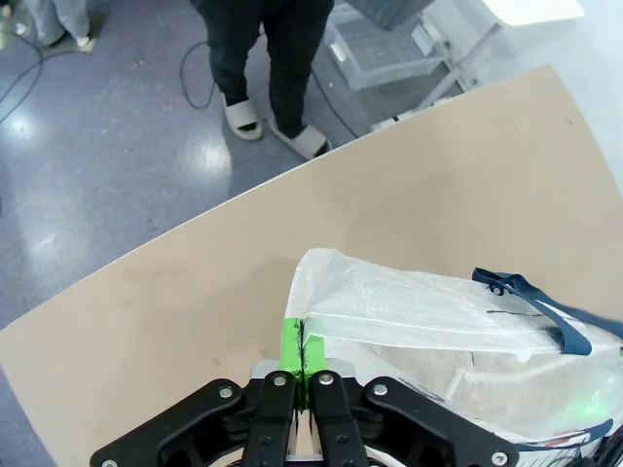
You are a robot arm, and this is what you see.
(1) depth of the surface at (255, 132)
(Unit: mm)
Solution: It's 1336 mm away.
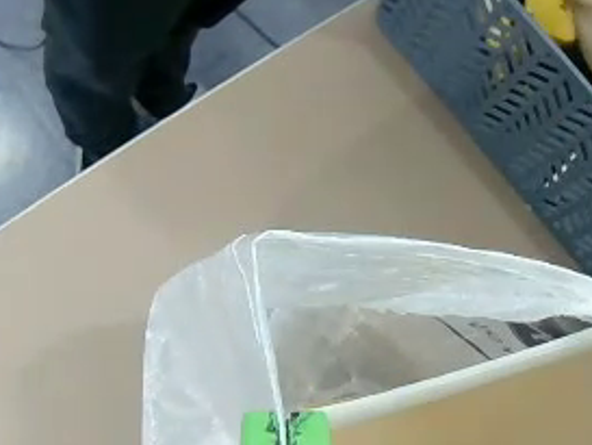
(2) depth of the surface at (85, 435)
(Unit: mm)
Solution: It's 403 mm away.
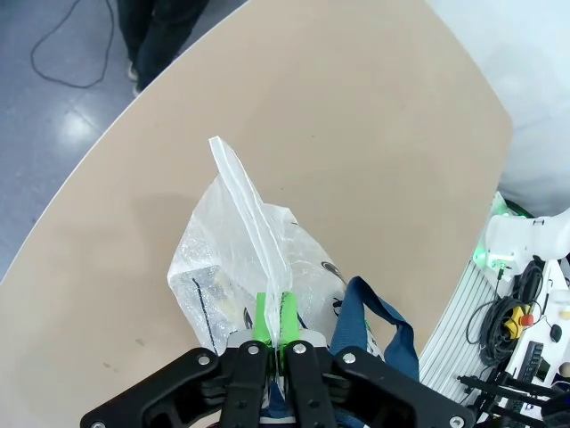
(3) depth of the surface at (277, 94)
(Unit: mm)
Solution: It's 409 mm away.
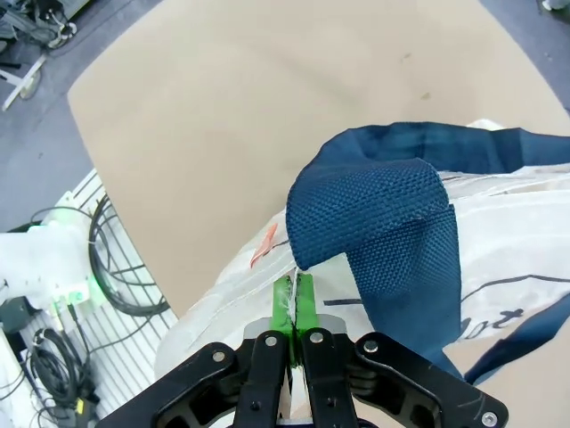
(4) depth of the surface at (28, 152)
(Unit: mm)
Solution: It's 1535 mm away.
